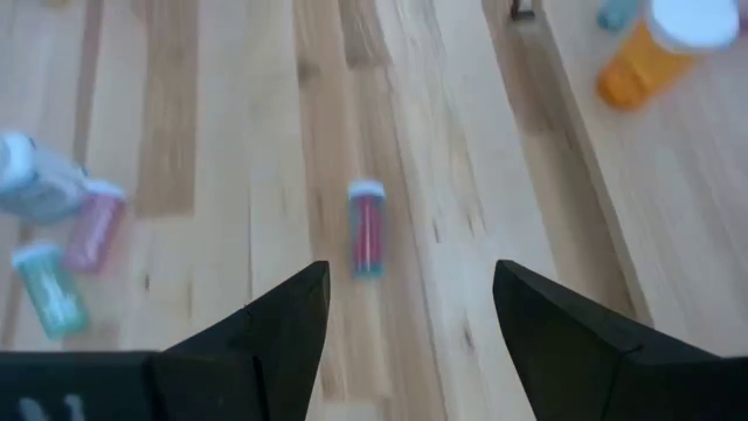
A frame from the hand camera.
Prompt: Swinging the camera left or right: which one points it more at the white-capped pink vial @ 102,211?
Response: left

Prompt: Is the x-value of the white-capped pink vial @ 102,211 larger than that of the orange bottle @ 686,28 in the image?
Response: no

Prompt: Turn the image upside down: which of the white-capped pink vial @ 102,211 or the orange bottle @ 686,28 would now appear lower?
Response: the orange bottle

